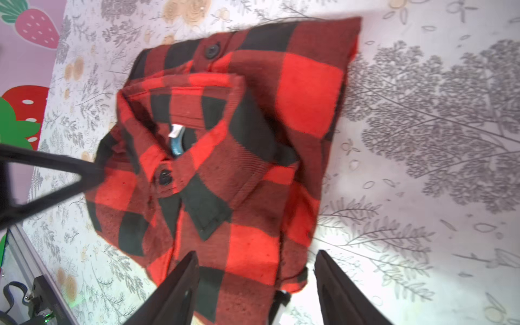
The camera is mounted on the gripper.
Query: How far am I from the shirt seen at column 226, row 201, measured at the fingertips?
Result: About 43 millimeters from the shirt.
